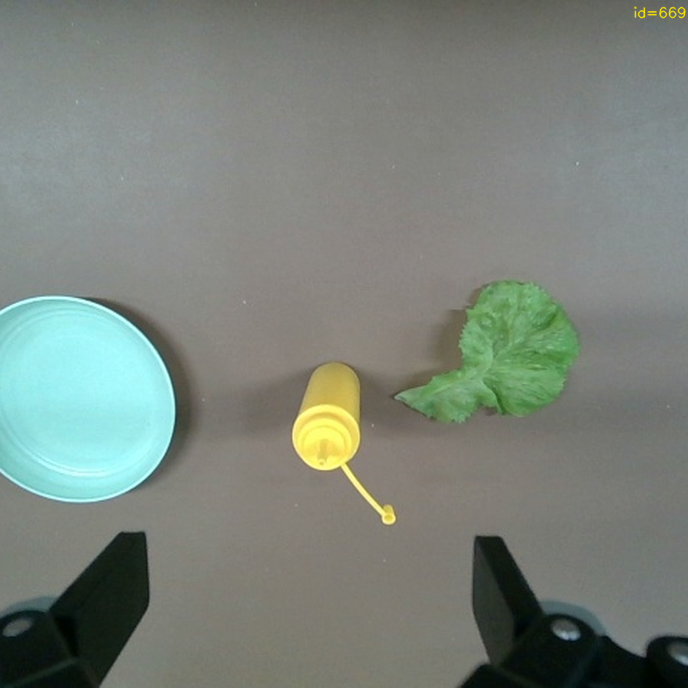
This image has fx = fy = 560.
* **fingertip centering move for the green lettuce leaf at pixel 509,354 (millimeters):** right by 157 and up by 13
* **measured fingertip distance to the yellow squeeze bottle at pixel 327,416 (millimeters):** 216
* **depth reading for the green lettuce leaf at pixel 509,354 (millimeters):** 501
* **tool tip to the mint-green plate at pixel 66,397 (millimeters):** 443
